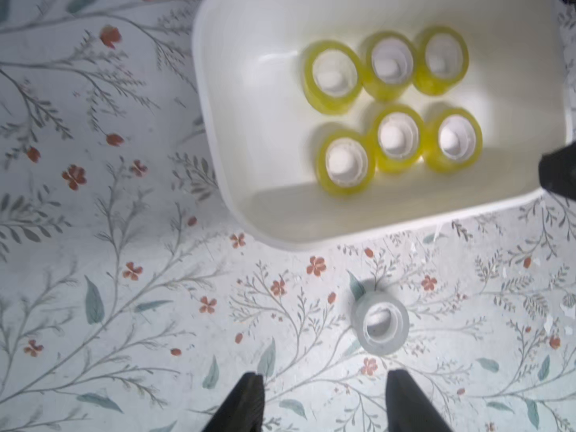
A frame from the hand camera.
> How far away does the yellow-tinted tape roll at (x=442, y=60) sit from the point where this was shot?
The distance from the camera to the yellow-tinted tape roll at (x=442, y=60) is 0.231 metres.
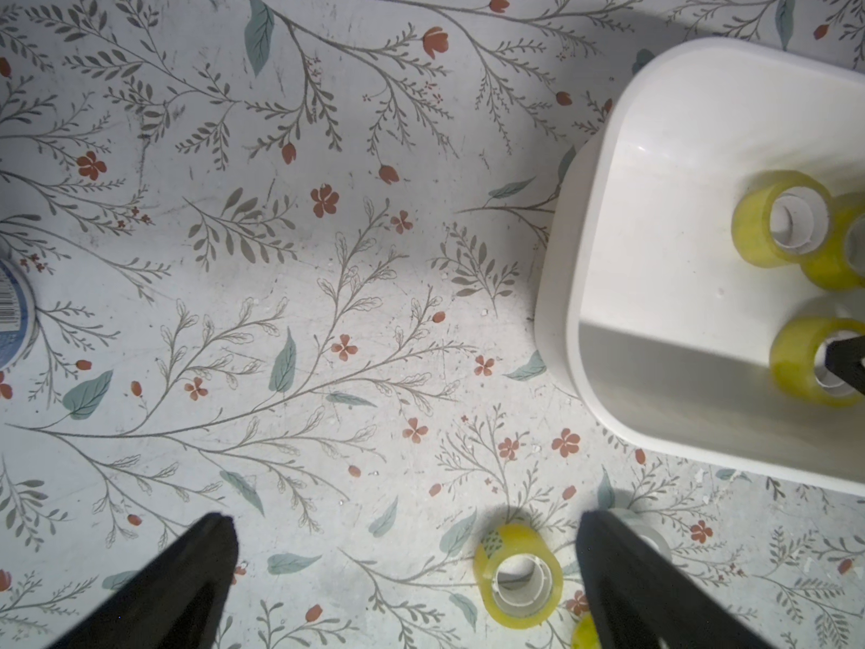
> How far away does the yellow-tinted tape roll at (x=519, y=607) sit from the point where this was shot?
The distance from the camera to the yellow-tinted tape roll at (x=519, y=607) is 0.216 metres.
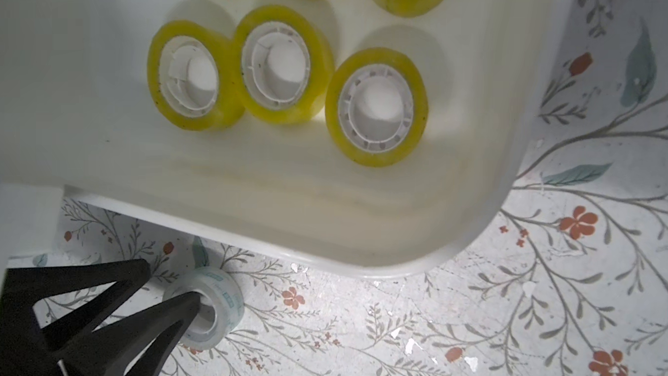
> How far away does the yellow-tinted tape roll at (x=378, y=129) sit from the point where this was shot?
The distance from the camera to the yellow-tinted tape roll at (x=378, y=129) is 0.171 metres.
